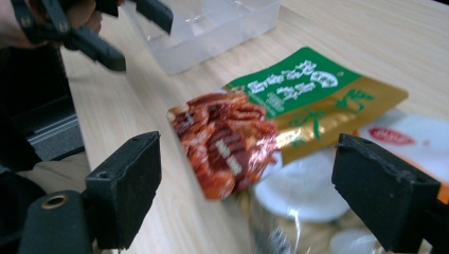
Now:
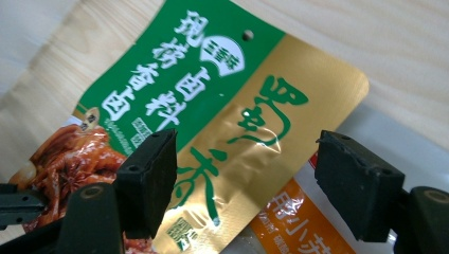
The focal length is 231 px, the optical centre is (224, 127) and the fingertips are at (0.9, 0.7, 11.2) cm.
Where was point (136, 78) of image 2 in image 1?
[270, 79]
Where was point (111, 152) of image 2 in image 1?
[250, 104]
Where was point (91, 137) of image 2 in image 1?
[237, 96]
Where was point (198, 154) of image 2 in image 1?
[308, 111]
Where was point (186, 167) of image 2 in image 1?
[301, 114]
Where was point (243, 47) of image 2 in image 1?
[337, 77]
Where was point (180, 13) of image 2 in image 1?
[300, 60]
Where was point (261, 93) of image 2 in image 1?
[347, 94]
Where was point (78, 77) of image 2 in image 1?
[229, 74]
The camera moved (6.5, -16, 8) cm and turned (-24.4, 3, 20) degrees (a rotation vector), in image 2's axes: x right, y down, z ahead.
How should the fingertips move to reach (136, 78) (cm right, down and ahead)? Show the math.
Same point in image 1: (270, 79)
Lens distortion: small
Corrected for the turn = (270, 79) rotated by (24.4, -3, -20) degrees = (224, -54)
Parallax in y = -54 − 78 = -132 px
Pixels from centre = -54 − 127 = -181 px
Depth = (focal length × move down − pixels from centre × move ahead) / parallax = (231 × (-16) − (-181) × 8) / (-132) = (-3696 − (-1448)) / (-132) = -2248 / (-132) = 17.0 cm
Right of the camera = (x − centre x) × depth / focal length = (136 − 224) × 17.0 / 231 = -6.5 cm
Down from the camera = (y − centre y) × depth / focal length = (78 − 127) × 17.0 / 231 = -3.6 cm
From the fingertips = (right, down, depth) − fingertips = (-6.5, -3.6, 17.0) − (0.9, 0.7, 11.2) = (-7.4, -4.3, 5.8) cm
Would the fingertips close on that exact spot? no
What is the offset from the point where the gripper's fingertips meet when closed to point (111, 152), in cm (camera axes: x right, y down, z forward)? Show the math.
Same point in image 1: (250, 104)
Lens distortion: small
Corrected for the turn = (250, 104) rotated by (24.4, -3, -20) degrees = (211, -11)
Parallax in y = -11 − 152 = -163 px
Pixels from centre = -11 − 127 = -138 px
Depth = (focal length × move down − pixels from centre × move ahead) / parallax = (231 × (-16) − (-138) × 8) / (-163) = (-3696 − (-1104)) / (-163) = -2592 / (-163) = 15.9 cm
Right of the camera = (x − centre x) × depth / focal length = (111 − 224) × 15.9 / 231 = -7.8 cm
Down from the camera = (y − centre y) × depth / focal length = (152 − 127) × 15.9 / 231 = 1.7 cm
From the fingertips = (right, down, depth) − fingertips = (-7.8, 1.7, 15.9) − (0.9, 0.7, 11.2) = (-8.7, 1.0, 4.7) cm
Would the fingertips close on that exact spot? no
